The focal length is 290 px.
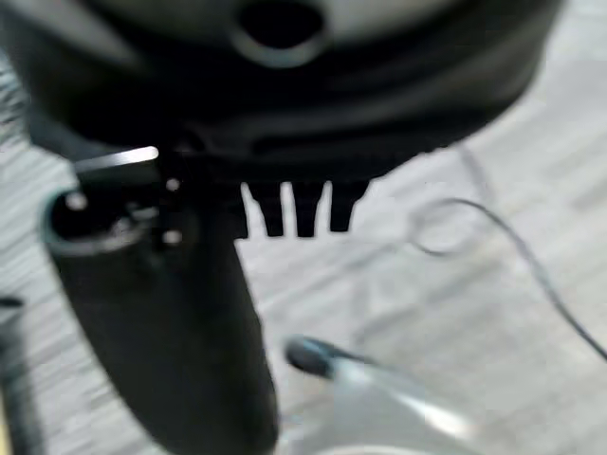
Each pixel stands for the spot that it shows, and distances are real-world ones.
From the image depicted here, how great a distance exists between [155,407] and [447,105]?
10.1 cm

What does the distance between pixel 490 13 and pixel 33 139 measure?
3.59 inches

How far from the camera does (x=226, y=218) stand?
0.244ft

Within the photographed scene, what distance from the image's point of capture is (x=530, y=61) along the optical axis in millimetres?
57

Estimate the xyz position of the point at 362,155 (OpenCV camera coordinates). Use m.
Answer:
(0.014, -0.018, 0.066)

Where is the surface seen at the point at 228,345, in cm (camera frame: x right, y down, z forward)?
(-2.0, 2.9, 7.7)

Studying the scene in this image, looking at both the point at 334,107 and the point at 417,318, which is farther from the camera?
the point at 417,318

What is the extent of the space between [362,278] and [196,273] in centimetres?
61.3

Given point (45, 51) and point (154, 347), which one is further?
point (154, 347)

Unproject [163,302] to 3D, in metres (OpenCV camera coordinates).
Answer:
(-0.031, 0.015, 0.063)

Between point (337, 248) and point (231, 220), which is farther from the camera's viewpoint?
point (337, 248)

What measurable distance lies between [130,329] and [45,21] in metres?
0.058

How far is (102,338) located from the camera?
6.9 centimetres

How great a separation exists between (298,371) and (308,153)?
0.635 metres

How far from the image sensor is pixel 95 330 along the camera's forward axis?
0.223 feet

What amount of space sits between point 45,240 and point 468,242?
698mm

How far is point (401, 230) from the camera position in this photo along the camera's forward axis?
66.6cm

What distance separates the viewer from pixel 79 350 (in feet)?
2.714

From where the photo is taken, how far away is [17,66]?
0.159 ft

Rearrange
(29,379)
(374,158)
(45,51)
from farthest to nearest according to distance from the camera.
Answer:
(29,379)
(374,158)
(45,51)

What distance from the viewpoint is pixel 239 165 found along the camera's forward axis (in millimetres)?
64

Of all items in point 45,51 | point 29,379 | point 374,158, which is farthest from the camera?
point 29,379

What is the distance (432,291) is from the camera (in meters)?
0.611
